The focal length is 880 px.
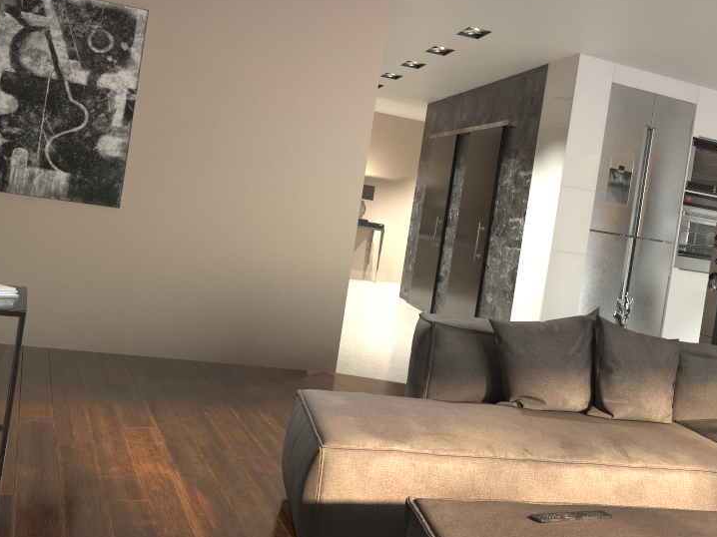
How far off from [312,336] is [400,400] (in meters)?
2.56

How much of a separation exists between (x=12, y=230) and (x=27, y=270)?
24 cm

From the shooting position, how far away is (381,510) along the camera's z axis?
2617mm

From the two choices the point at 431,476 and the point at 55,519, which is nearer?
the point at 431,476

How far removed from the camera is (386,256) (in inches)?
527

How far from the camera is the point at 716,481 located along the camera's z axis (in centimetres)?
281

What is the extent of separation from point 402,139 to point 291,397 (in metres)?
8.85

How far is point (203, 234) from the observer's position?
5.52 metres

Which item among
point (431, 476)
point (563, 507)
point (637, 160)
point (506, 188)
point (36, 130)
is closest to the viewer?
point (563, 507)

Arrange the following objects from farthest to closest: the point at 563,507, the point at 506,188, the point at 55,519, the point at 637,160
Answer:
the point at 506,188
the point at 637,160
the point at 55,519
the point at 563,507

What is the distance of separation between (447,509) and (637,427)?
4.22ft

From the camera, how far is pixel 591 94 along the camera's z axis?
21.7 ft

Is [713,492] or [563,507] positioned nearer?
[563,507]

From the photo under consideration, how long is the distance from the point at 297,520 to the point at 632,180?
4.99m

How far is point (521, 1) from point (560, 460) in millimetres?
3506

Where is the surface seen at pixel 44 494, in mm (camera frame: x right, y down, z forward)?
(-999, 727, 3075)

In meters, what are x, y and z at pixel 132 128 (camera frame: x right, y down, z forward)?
(-1.30, -0.83, 5.39)

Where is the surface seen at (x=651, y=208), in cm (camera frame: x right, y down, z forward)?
(238, -49, 692)

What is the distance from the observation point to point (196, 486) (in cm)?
330

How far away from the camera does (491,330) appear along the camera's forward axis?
3.46 meters

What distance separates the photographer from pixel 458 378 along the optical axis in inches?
133

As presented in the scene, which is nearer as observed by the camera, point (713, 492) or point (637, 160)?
point (713, 492)

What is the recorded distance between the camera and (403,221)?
13.4 metres
